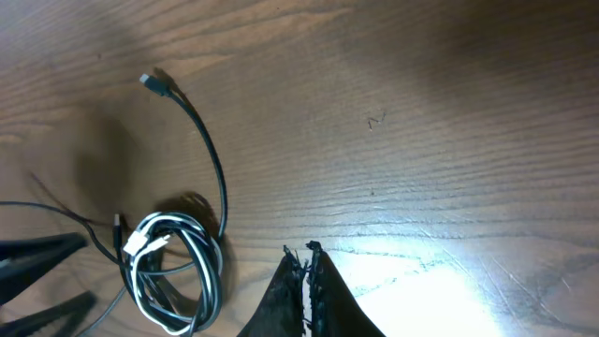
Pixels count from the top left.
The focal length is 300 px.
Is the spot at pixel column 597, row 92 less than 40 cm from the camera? Yes.
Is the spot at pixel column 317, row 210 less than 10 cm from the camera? No.
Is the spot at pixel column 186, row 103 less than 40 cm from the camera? Yes.
